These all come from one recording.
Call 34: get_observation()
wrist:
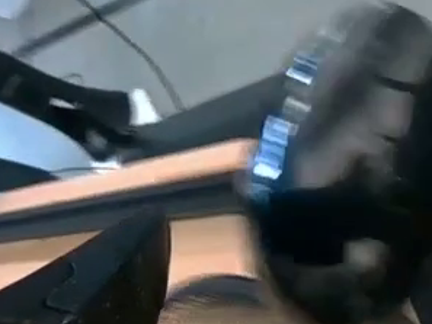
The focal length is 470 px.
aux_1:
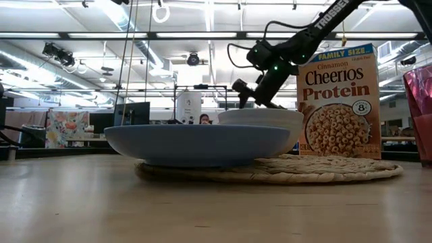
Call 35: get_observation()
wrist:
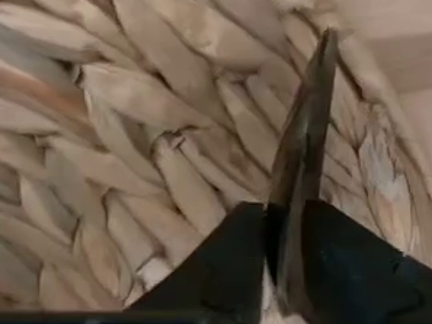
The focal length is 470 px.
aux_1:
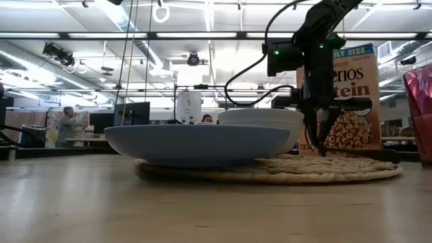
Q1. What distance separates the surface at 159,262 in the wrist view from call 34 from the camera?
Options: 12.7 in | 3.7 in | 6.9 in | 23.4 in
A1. 3.7 in

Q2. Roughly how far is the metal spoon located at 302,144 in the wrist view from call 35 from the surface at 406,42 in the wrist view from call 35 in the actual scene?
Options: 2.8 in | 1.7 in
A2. 1.7 in

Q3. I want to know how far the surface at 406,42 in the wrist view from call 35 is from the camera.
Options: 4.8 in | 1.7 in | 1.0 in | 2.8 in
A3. 4.8 in

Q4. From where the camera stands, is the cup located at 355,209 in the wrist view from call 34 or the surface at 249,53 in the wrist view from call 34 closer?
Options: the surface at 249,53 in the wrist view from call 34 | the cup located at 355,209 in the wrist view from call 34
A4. the cup located at 355,209 in the wrist view from call 34

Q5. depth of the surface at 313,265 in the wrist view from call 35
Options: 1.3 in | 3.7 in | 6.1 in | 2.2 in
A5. 3.7 in

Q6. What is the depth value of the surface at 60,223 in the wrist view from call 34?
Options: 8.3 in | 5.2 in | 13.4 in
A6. 13.4 in

